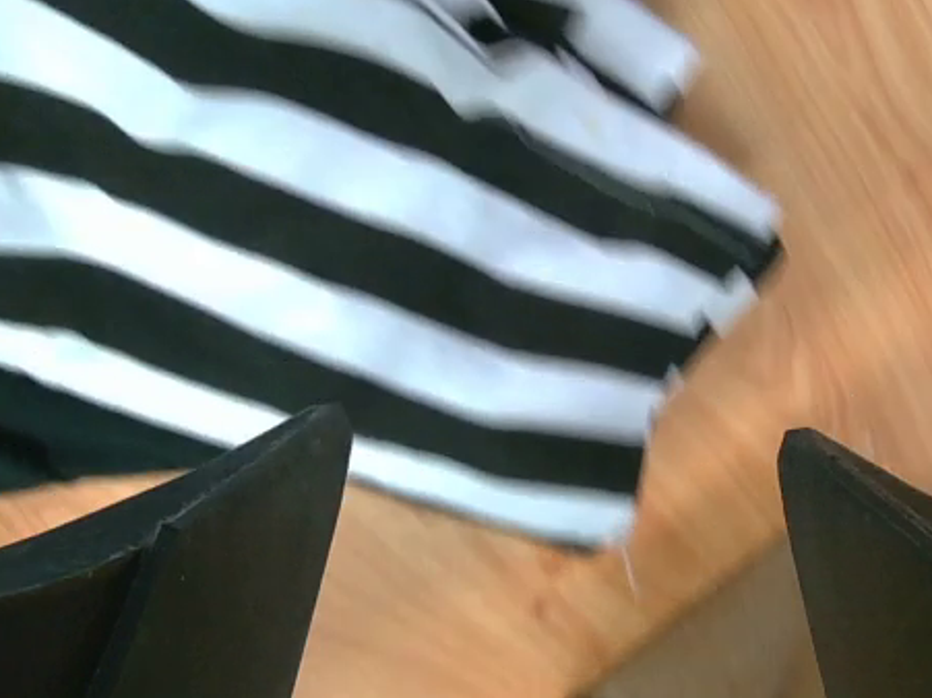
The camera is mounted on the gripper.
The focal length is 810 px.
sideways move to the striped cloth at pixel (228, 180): left: 83 millimetres
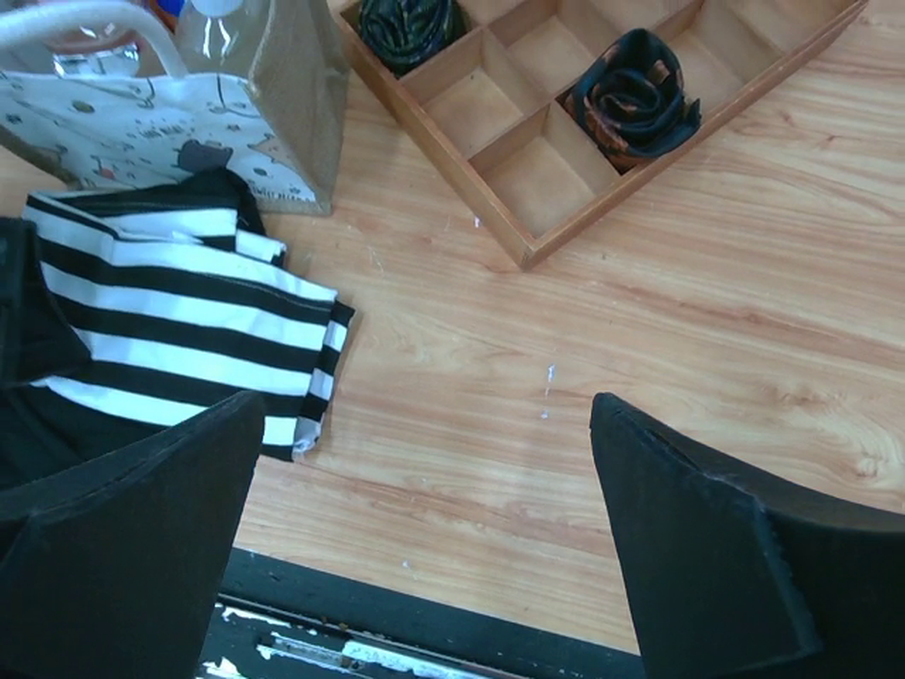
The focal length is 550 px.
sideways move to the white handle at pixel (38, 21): left: 157 millimetres
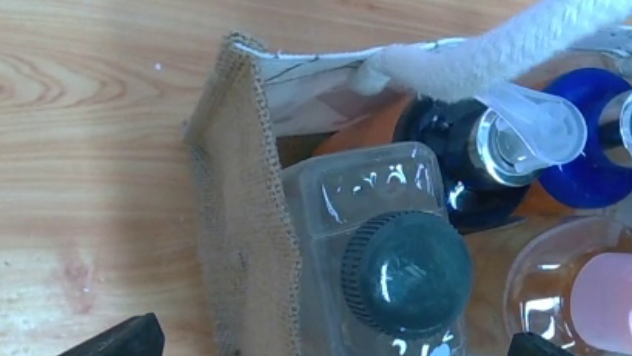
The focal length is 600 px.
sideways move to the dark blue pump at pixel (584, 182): right: 94 millimetres
